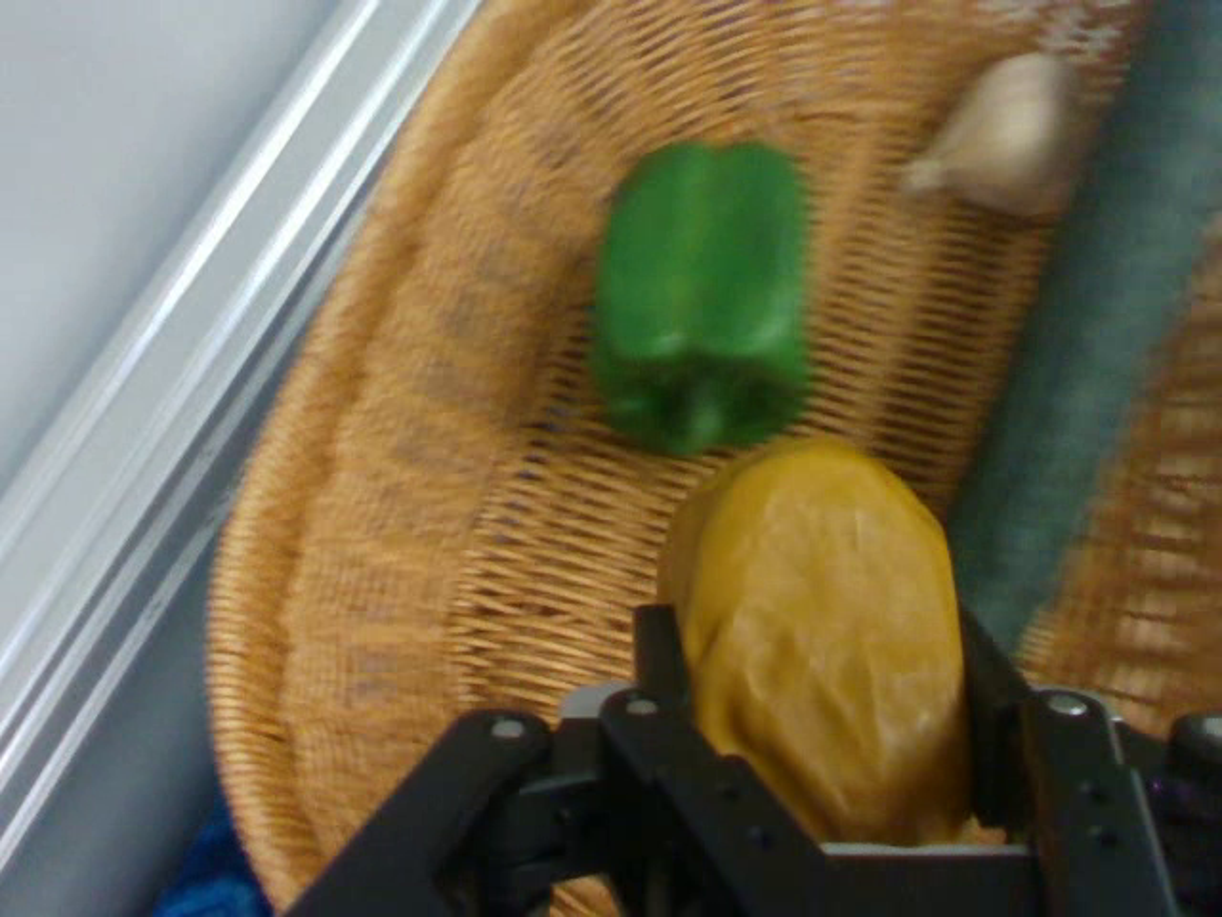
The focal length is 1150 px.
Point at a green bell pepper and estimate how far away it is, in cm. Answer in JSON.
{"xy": [703, 293], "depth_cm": 31.0}
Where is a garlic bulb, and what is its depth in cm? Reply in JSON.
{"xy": [997, 132], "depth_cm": 34.5}
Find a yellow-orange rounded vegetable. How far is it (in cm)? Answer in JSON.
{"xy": [821, 623], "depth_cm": 15.7}
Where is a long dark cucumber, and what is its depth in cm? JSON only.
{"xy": [1089, 362], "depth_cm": 28.9}
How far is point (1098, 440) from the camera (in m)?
0.29
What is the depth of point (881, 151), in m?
0.39
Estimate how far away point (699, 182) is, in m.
0.32
